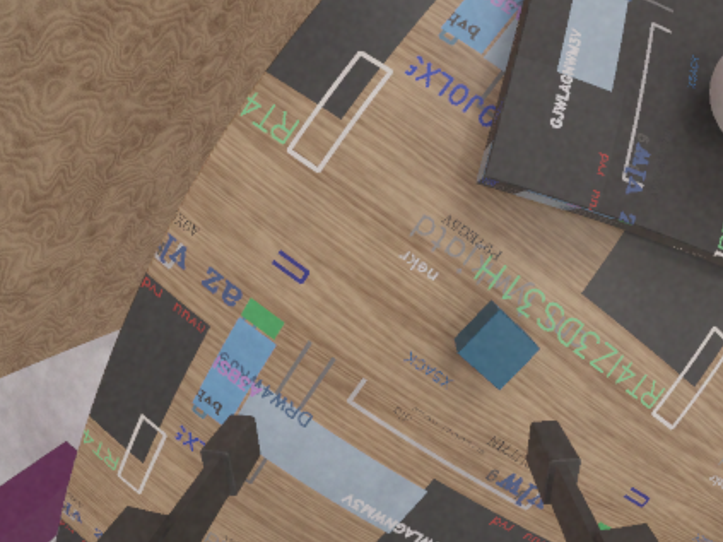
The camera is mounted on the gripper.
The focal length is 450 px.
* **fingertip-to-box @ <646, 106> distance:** 191 mm.
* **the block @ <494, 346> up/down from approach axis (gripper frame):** Up by 15 mm.
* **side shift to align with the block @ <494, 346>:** Right by 46 mm.
